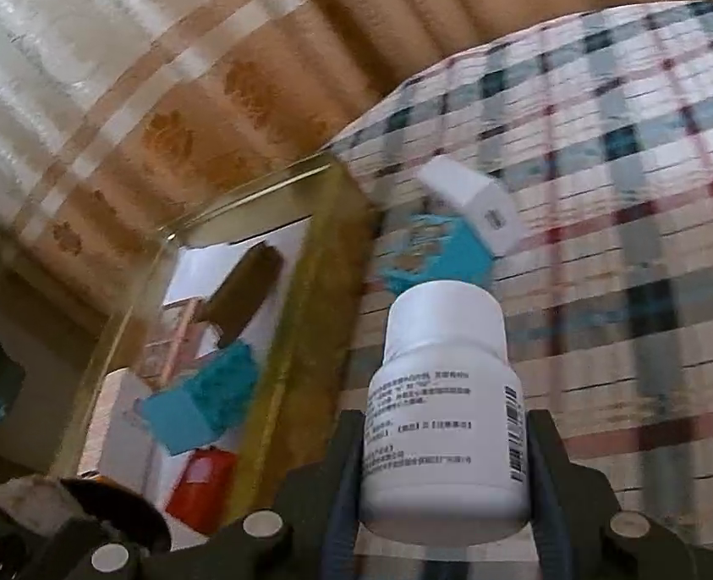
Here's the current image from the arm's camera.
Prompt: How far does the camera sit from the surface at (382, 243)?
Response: 32.0cm

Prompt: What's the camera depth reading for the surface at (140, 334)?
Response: 38.8cm

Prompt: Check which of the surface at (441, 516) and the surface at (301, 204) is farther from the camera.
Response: The surface at (301, 204)

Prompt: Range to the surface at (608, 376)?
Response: 17.5cm

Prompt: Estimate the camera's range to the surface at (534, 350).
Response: 20.5cm

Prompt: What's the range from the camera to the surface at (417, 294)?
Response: 12.2cm

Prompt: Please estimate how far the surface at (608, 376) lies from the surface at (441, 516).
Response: 11.9cm

